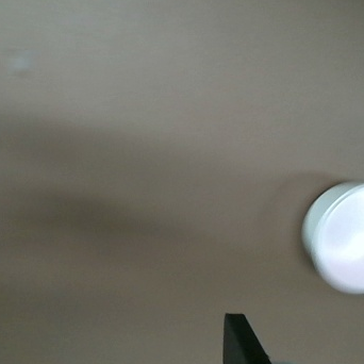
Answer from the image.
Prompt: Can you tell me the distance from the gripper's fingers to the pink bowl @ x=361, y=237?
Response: About 41.3 centimeters.

